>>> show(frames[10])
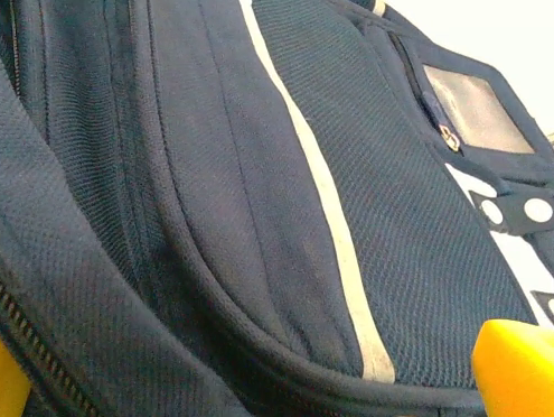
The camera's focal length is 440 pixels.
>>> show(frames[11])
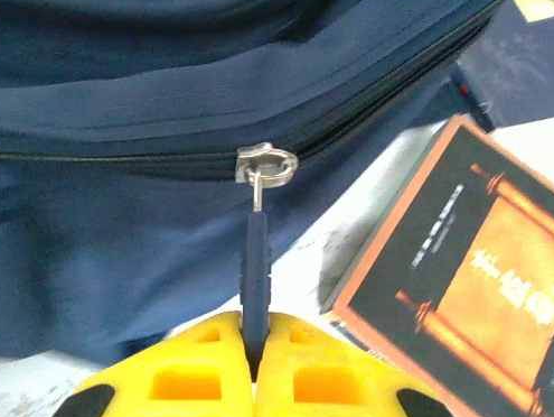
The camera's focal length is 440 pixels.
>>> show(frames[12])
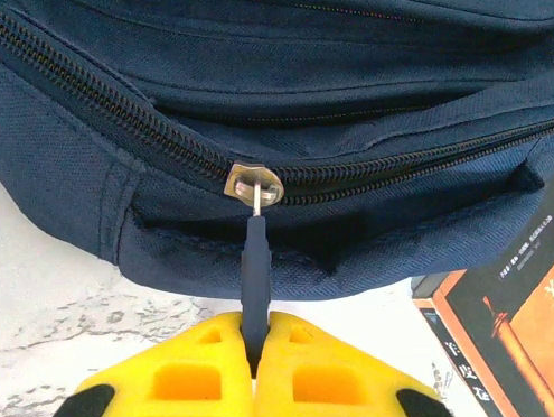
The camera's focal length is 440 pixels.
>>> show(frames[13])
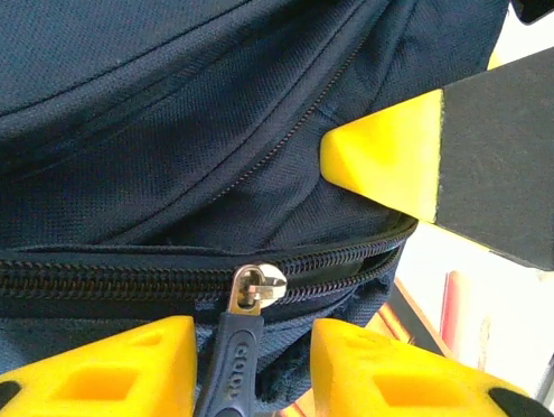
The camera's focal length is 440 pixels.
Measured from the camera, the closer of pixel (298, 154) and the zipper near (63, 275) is the zipper near (63, 275).
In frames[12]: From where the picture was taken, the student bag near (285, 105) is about 13.9cm away.
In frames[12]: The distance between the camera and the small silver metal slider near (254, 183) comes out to 9.7cm.
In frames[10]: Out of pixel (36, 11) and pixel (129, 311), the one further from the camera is pixel (36, 11).
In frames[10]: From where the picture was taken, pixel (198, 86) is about 14.8cm away.
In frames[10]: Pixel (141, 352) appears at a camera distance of 8.3cm.
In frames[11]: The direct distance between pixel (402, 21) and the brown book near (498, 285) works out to 16.9cm.
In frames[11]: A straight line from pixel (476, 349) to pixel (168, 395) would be 18.4cm long.
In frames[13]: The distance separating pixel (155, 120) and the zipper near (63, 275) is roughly 4.6cm.
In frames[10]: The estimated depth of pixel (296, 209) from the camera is 14.8cm.
